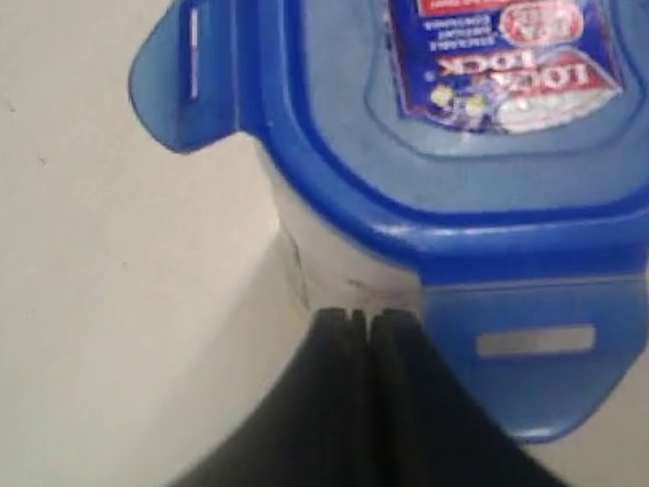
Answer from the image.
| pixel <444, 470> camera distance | 7 cm |
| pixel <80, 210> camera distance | 29 cm |
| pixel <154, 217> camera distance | 29 cm |
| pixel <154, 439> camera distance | 27 cm |
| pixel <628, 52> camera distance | 12 cm |
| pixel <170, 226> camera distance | 29 cm |
